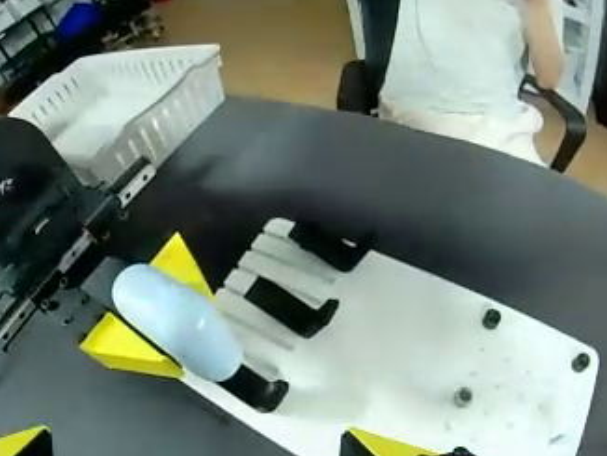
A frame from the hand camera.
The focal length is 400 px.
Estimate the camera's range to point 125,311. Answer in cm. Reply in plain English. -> From the viewpoint of this photo, point 125,311 is 12.7 cm away.
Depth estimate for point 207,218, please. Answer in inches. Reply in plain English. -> The distance between the lens and point 207,218 is 14.5 in.
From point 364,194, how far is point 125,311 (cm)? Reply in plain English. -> As the crow flies, point 364,194 to point 125,311 is 26.7 cm.
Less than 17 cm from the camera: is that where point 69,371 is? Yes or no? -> No.
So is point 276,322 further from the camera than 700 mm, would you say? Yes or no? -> No.
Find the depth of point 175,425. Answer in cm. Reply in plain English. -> Looking through the camera, point 175,425 is about 24.0 cm away.
